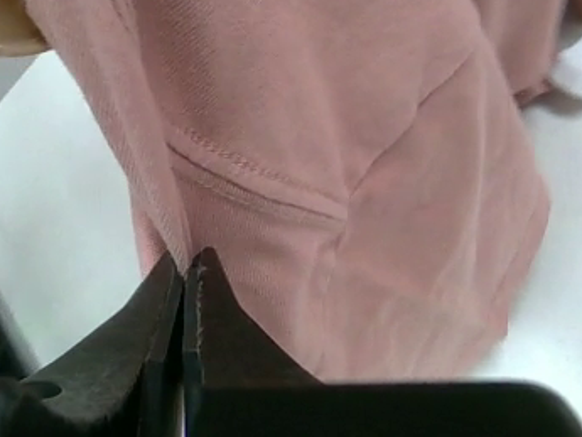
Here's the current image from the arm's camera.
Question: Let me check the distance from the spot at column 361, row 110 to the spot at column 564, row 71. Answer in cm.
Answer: 24.1 cm.

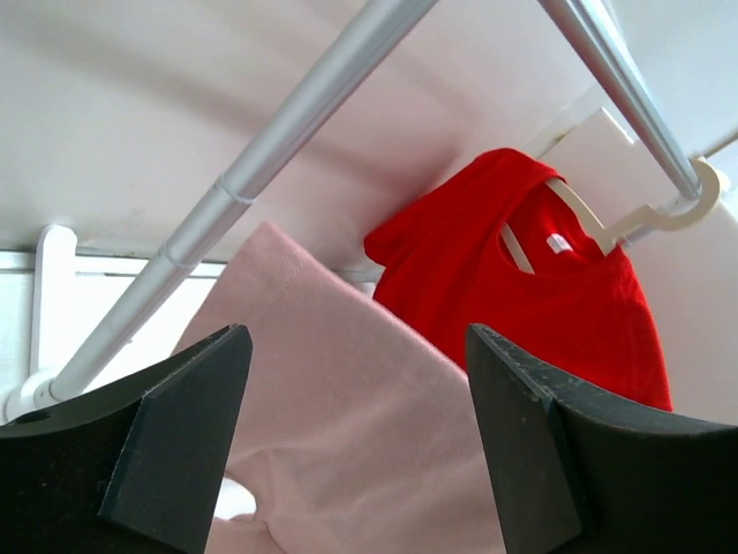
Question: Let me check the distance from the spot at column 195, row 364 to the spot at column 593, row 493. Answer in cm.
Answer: 8.6 cm.

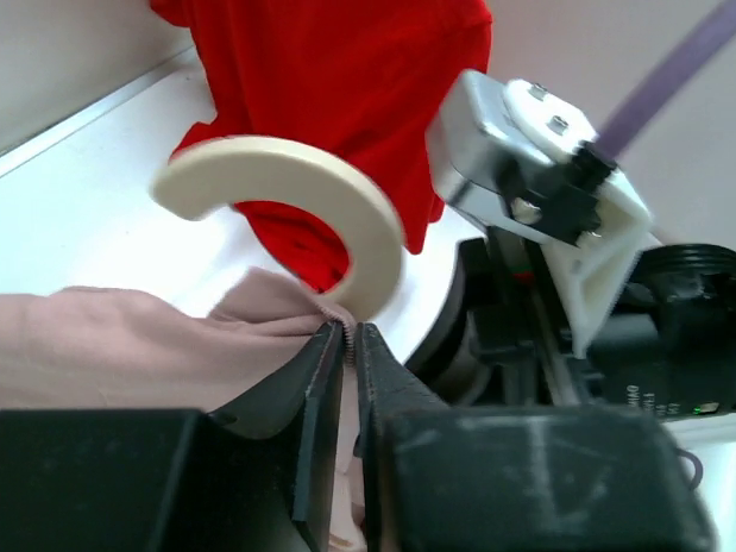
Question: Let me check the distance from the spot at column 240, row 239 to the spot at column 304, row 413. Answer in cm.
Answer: 54.8 cm.

